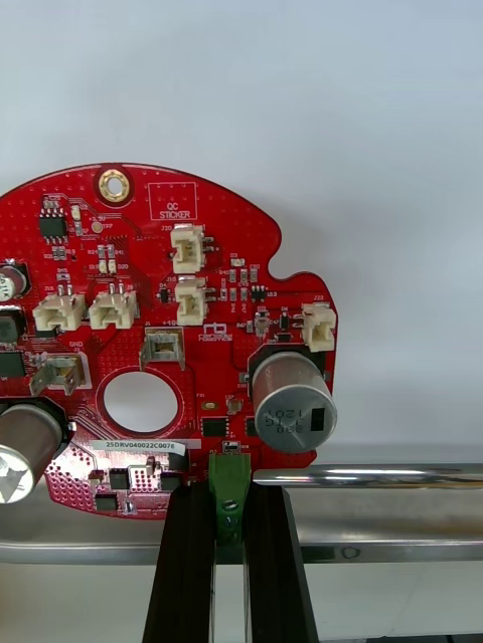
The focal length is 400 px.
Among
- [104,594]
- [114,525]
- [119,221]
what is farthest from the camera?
[104,594]

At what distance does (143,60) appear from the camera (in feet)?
0.327

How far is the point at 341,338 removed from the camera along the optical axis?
142 millimetres

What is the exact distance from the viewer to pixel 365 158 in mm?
116

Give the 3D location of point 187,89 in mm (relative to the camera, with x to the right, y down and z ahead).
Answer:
(-12, -59, 104)

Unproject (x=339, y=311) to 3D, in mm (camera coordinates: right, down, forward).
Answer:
(37, 0, 137)

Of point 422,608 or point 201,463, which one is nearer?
point 201,463

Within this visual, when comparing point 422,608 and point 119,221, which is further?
point 422,608

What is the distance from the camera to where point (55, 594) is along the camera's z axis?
0.639 feet

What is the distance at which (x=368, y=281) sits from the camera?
13.3cm

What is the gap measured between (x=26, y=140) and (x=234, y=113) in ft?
0.185

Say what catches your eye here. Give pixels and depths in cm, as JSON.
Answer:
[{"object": "round red circuit board", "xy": [151, 342], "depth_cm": 10.1}]

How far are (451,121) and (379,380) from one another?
91 millimetres

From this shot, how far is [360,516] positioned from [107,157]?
0.158 metres

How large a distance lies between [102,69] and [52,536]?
0.150 m

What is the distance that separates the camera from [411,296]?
137 millimetres

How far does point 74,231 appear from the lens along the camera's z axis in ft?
0.300

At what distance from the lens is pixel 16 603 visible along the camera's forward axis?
0.637 ft
